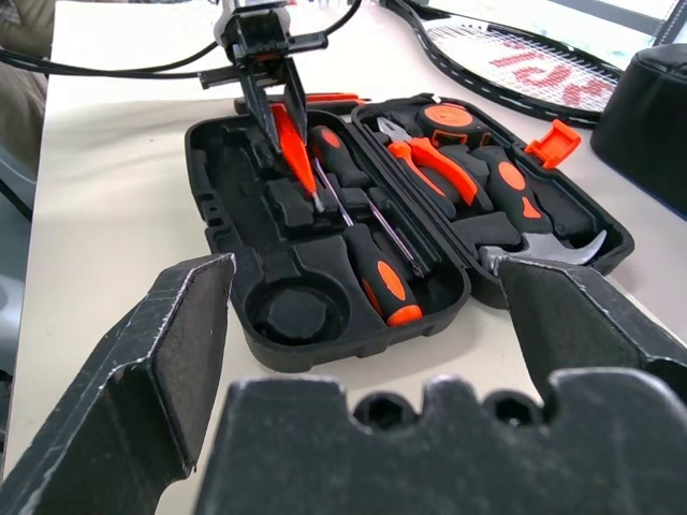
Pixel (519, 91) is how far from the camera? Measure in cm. around 53.5 cm
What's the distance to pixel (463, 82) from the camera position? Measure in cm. around 53.6 cm
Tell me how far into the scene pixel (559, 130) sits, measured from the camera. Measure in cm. around 36.4 cm
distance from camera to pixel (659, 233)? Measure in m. around 0.367 m
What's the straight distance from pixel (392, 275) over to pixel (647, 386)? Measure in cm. around 20.6 cm
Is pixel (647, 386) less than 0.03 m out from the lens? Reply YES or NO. NO
